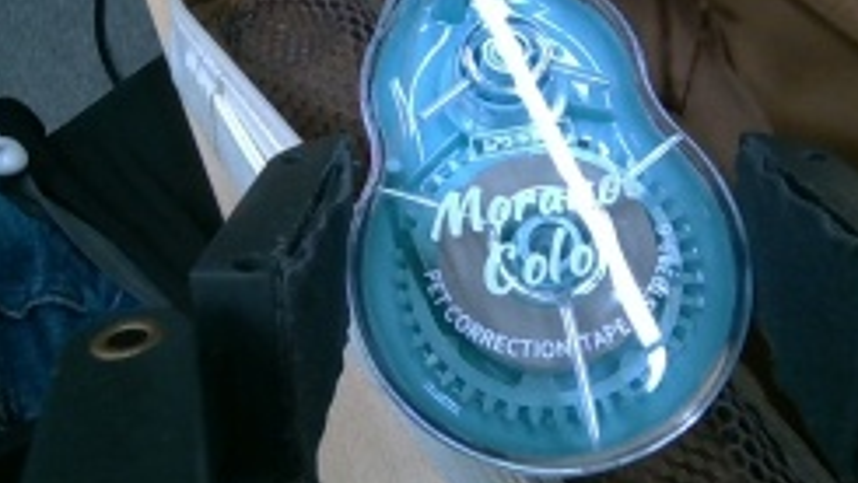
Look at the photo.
[request] To grasp the teal correction tape dispenser, what opening width is needed?
[reply] That'd be about 4.0 cm.
[request] Please tell me how long the teal correction tape dispenser is.
[reply] It measures roughly 5.8 cm.
[request] For this image, determine the depth of the teal correction tape dispenser.
[reply] 7.7 cm.
